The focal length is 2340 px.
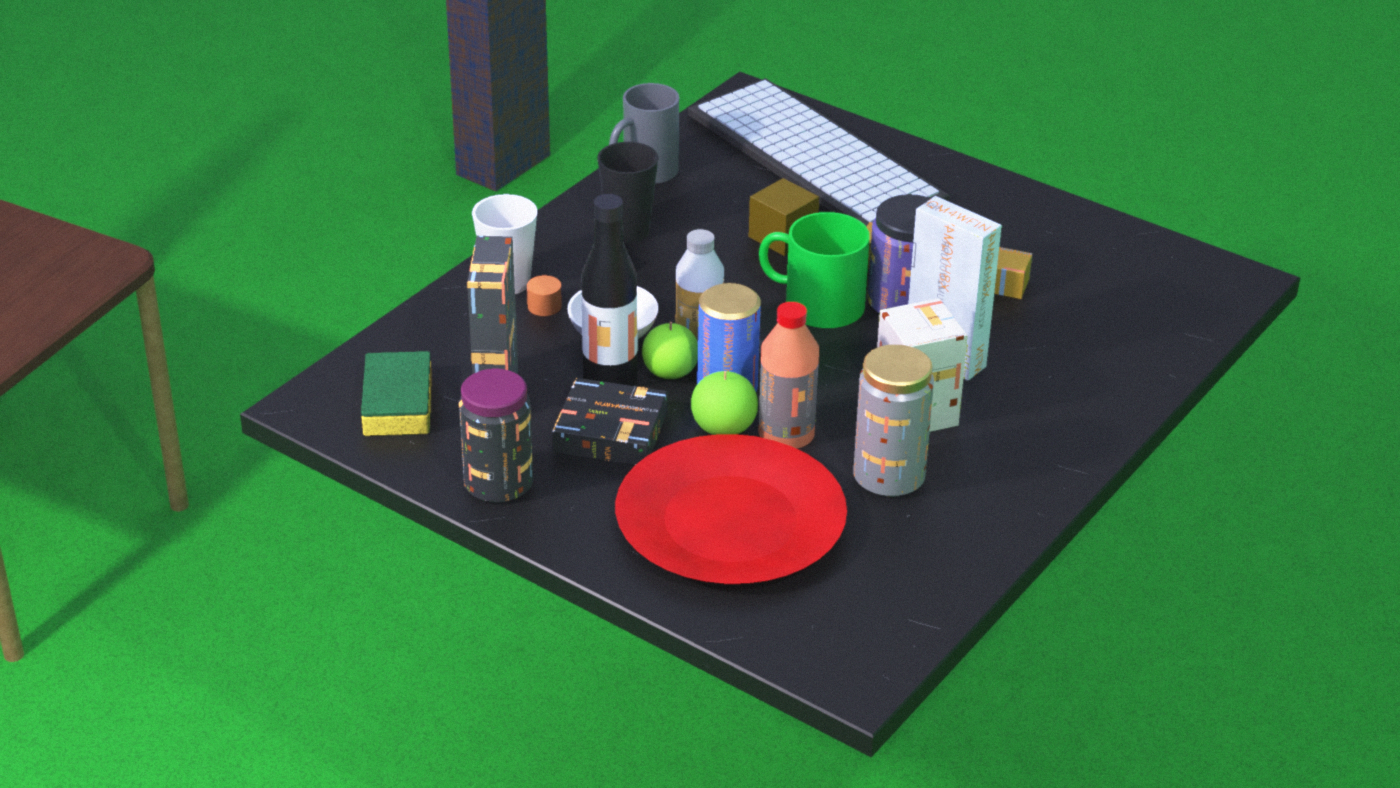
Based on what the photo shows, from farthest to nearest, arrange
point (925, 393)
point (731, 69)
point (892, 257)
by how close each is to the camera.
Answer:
point (731, 69), point (892, 257), point (925, 393)

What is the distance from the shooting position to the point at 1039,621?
3.442 metres

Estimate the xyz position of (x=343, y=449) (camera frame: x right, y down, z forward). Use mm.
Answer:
(-378, 59, 2485)

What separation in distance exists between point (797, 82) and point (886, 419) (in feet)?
7.923

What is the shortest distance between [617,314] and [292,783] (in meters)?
1.013

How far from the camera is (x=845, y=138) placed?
2.972 metres

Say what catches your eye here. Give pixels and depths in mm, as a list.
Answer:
- box (609, 421): 2481 mm
- bottle (609, 300): 2491 mm

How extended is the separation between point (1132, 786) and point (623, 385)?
1.080 m

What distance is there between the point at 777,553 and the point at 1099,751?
1.055m

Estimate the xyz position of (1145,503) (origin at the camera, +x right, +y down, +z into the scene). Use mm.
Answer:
(696, 171, 3660)

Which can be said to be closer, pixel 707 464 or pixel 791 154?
pixel 707 464

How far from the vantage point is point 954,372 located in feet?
8.146

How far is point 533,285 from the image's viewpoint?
2.681 meters

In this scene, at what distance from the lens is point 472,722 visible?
326.2cm

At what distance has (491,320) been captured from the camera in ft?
8.045

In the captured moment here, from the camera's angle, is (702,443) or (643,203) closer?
(702,443)

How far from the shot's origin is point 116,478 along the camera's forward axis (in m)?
3.675

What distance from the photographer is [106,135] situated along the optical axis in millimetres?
4496
